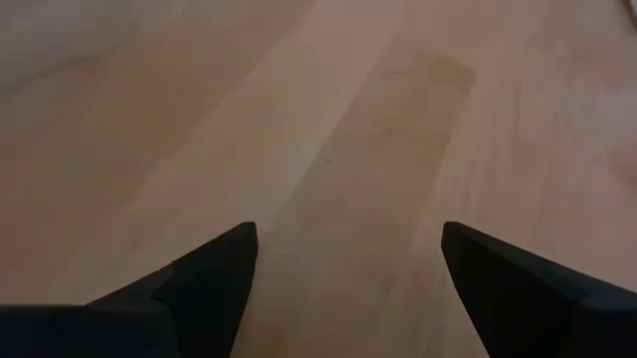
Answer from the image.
**Question:** Need depth of pixel [547, 142] from the camera.
A: 15.7 centimeters
B: 9.0 centimeters
**Answer:** A

**Question:** Estimate the distance from the camera to pixel [332, 127].
A: 23.4 centimeters
B: 13.8 centimeters
C: 8.2 centimeters
**Answer:** B

**Question:** Tell me the distance between pixel [418, 137] and pixel [0, 196].
A: 15.5 centimeters
B: 7.1 centimeters
**Answer:** A

**Question:** How far away from the viewer does pixel [418, 137] sit?
A: 14.4 centimeters
B: 21.5 centimeters
C: 32.1 centimeters
**Answer:** A

